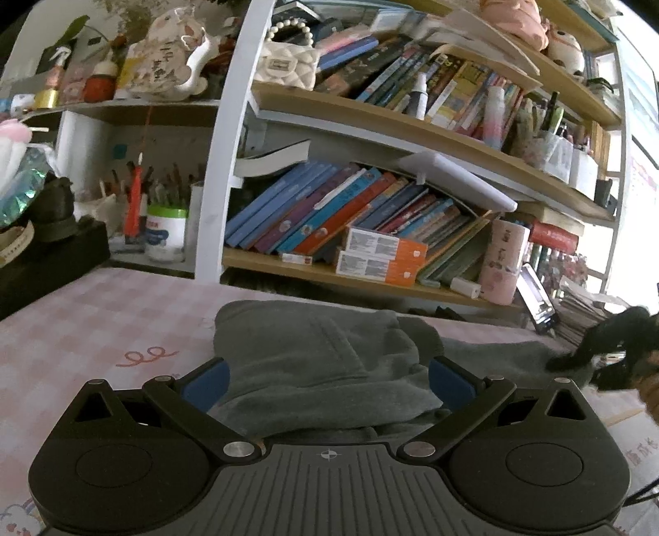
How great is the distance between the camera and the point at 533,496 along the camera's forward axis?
0.04 meters

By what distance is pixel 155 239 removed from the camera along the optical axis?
480 millimetres

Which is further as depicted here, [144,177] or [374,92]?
[144,177]

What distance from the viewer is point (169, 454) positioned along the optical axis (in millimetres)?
52

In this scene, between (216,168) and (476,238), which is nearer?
(216,168)

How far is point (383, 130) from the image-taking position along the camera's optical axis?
20.29 inches

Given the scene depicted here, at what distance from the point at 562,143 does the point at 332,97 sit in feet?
1.58

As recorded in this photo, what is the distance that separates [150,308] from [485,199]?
55.0cm

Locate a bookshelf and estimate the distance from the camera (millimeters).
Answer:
(316, 271), 507 millimeters

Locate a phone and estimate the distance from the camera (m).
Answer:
(535, 296), 0.563 m

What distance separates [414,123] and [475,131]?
0.601ft

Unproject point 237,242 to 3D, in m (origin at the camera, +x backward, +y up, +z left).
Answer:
(-0.529, 0.074, 0.165)

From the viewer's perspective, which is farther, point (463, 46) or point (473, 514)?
point (463, 46)

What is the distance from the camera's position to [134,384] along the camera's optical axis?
7.67 inches

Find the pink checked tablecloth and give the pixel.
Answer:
(82, 326)

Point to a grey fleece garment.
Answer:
(312, 362)

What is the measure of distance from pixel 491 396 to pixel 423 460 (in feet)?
0.12

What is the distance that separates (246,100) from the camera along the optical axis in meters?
0.40

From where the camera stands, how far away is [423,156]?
43.7 cm

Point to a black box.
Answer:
(49, 263)

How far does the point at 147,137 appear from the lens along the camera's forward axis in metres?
0.62

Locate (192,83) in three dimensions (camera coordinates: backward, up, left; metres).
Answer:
(-0.379, 0.322, 0.222)
